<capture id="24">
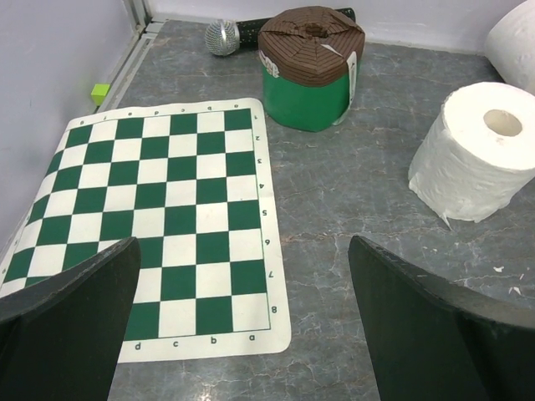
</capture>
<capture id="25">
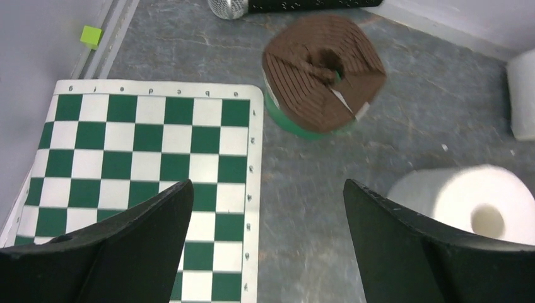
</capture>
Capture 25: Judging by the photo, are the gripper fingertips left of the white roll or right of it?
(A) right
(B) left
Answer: (B)
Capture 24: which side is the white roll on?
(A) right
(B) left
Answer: (A)
